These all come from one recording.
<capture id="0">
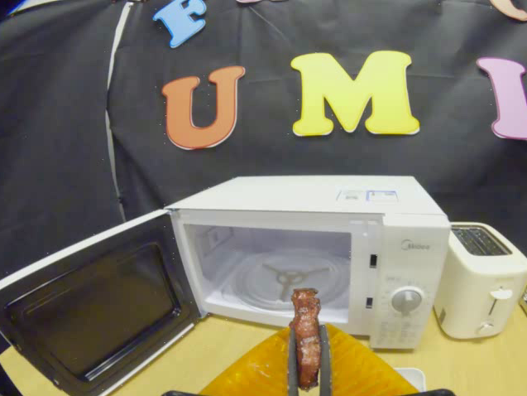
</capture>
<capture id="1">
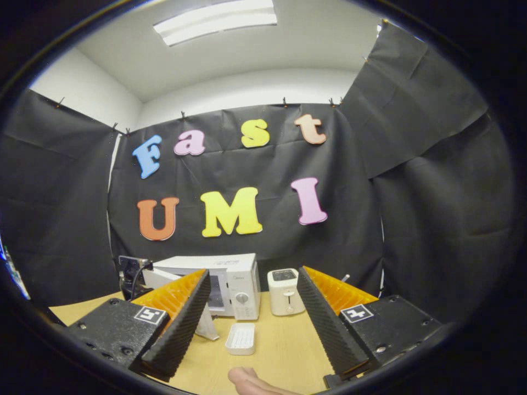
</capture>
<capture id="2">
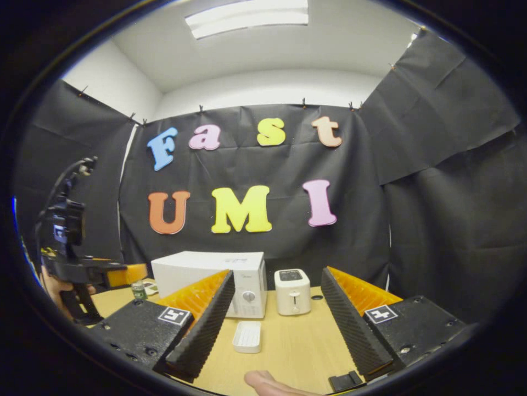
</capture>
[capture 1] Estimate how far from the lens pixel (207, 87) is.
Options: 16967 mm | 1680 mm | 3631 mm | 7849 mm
1680 mm
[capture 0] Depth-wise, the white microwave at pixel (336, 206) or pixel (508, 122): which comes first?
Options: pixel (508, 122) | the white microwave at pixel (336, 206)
the white microwave at pixel (336, 206)
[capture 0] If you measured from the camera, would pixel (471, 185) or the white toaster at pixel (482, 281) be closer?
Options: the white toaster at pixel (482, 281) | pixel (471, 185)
the white toaster at pixel (482, 281)
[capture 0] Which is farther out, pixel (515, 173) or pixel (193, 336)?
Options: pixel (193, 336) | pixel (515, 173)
pixel (515, 173)
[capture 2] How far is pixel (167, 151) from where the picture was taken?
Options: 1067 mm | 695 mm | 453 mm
1067 mm
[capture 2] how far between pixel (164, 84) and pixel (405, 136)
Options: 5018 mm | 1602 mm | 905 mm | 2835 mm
2835 mm
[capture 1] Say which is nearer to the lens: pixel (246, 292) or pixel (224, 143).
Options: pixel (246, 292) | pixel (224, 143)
pixel (246, 292)
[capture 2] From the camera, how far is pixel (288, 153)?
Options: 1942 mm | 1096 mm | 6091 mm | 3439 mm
1096 mm
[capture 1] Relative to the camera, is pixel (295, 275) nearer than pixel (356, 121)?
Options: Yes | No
Yes
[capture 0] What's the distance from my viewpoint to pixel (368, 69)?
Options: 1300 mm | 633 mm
633 mm
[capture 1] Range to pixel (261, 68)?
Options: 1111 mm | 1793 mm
1793 mm
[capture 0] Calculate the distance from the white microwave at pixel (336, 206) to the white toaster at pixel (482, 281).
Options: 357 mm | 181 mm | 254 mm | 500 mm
254 mm
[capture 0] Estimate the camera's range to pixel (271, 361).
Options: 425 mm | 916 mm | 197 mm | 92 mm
92 mm
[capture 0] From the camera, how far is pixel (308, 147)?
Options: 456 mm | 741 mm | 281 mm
741 mm
